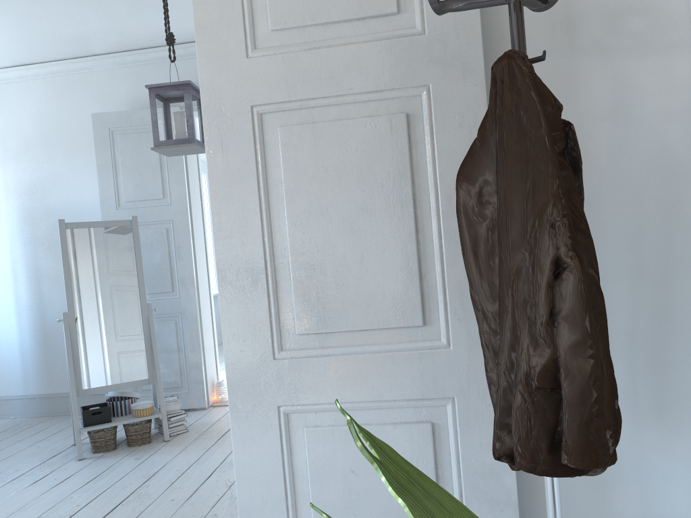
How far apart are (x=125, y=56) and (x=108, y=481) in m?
3.14

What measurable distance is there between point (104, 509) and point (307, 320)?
2062 millimetres

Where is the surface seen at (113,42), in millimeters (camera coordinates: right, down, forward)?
(-1705, -1676, 4400)

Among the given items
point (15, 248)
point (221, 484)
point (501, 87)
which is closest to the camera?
point (501, 87)

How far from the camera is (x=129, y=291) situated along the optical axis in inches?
157

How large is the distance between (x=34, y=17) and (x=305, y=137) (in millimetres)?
3405

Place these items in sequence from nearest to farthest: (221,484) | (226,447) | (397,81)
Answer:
(397,81)
(221,484)
(226,447)

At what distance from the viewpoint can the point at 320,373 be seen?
55.8 inches

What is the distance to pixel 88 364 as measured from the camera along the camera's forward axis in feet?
12.6

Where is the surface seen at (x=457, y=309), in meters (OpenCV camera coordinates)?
(0.26, 0.09, 1.37)

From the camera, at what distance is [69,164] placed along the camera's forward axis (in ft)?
15.8

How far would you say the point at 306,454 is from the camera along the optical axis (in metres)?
1.43

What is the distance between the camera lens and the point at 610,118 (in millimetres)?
1391

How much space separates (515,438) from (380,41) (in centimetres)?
91

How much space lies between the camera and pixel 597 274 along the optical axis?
3.30 ft

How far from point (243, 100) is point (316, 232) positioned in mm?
356

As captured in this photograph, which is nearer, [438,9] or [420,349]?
[438,9]

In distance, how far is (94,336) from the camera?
12.7 ft

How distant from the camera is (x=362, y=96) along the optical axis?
1381 mm

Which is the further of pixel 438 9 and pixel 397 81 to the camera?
pixel 397 81

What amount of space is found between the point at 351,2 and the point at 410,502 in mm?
1328

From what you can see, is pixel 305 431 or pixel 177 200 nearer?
pixel 305 431

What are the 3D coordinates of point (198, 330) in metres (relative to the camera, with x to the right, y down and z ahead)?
(-1.14, 0.47, 4.62)
